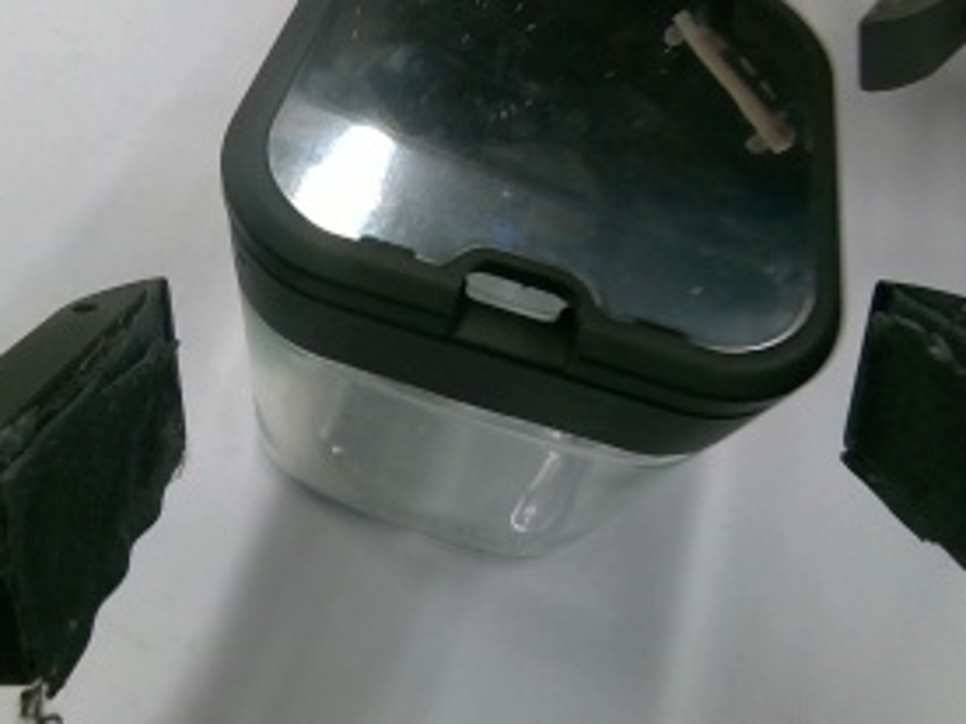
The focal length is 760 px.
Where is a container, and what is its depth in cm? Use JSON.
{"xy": [537, 201], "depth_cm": 8.9}
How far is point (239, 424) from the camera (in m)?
0.158
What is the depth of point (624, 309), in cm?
8.4
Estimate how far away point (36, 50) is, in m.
0.202
